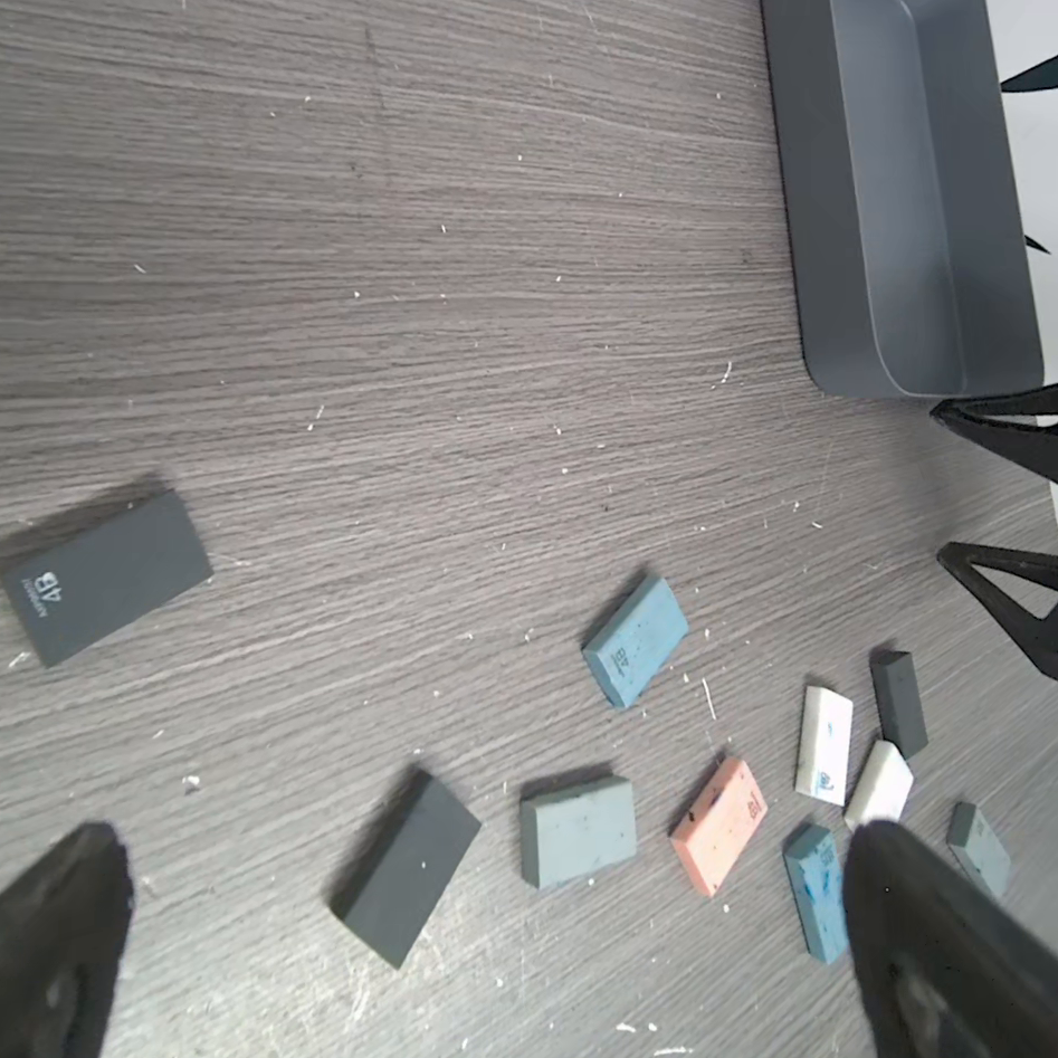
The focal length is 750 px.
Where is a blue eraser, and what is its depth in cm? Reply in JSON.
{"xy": [649, 627], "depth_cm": 29.1}
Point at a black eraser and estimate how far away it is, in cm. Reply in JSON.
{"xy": [98, 580], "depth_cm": 19.0}
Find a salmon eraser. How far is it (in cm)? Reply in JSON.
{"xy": [716, 827], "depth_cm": 29.7}
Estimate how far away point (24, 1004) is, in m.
0.076
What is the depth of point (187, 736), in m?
0.205
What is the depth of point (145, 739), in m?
0.199
